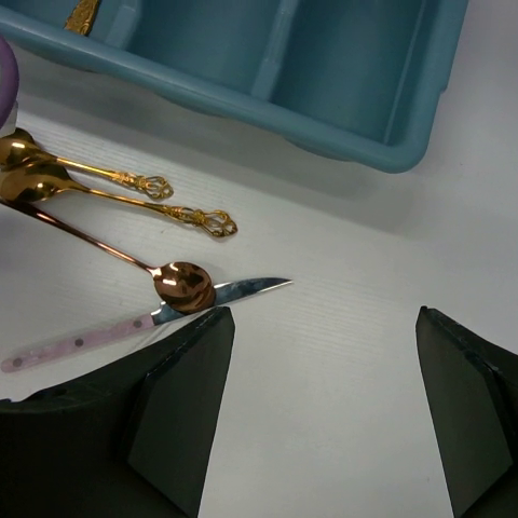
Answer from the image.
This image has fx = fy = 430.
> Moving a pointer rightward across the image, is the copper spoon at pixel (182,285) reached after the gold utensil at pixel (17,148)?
yes
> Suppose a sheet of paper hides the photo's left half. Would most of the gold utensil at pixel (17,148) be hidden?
yes
